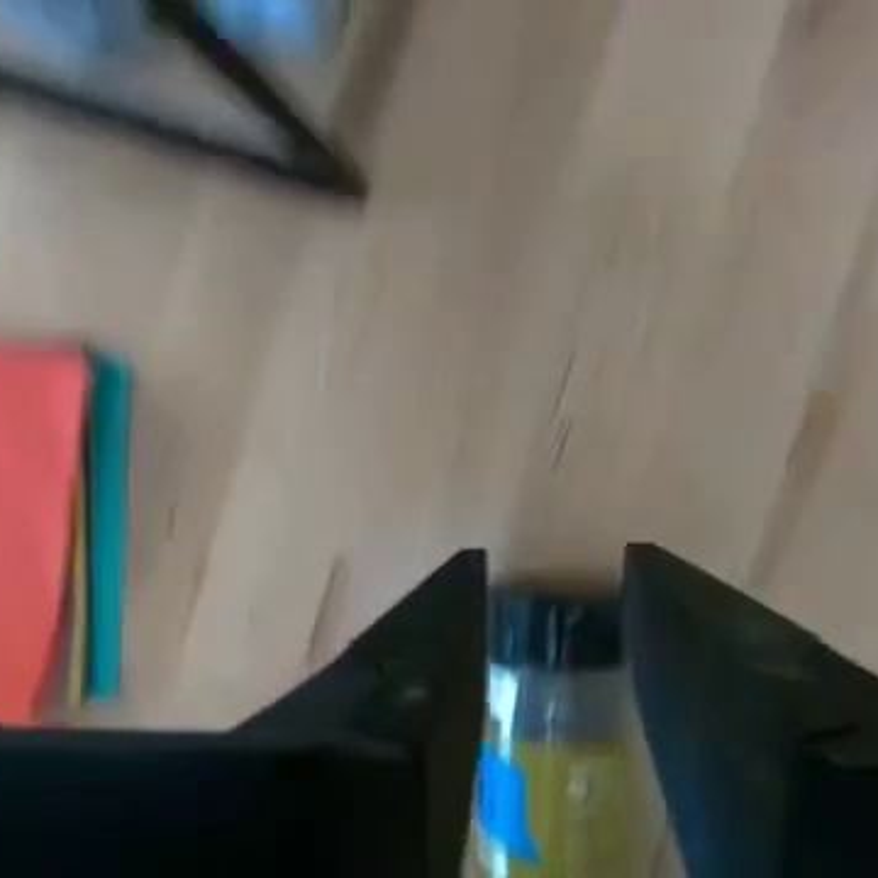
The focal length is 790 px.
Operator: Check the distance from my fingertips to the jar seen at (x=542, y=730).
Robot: 124 millimetres
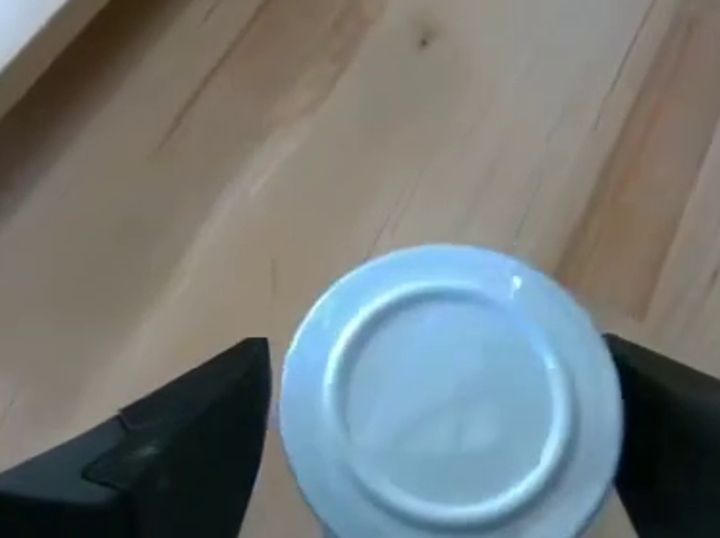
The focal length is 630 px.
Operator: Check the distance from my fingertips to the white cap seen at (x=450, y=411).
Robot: 29 millimetres
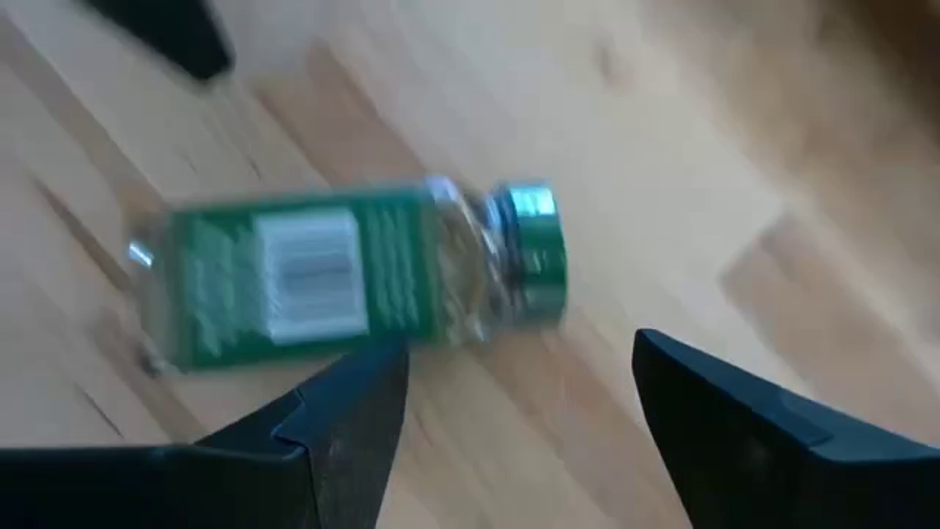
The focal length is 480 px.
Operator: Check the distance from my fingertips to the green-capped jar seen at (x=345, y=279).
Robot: 46 millimetres
